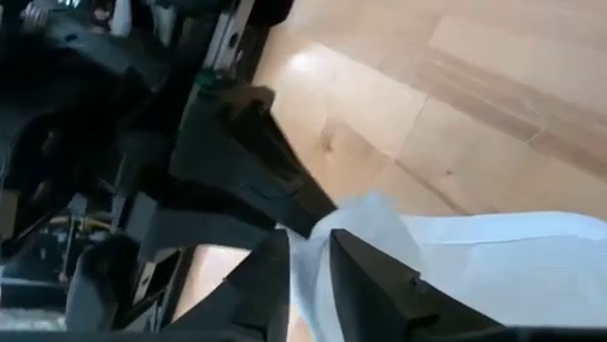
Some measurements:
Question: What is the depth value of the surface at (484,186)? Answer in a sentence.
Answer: The range from the camera to the surface at (484,186) is 8.1 inches.

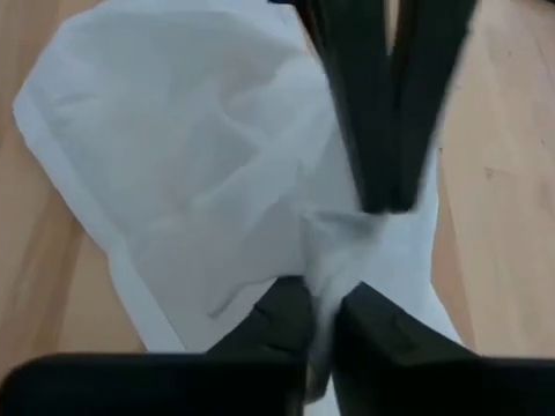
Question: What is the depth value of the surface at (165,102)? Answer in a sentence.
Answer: The range from the camera to the surface at (165,102) is 8.6 inches.

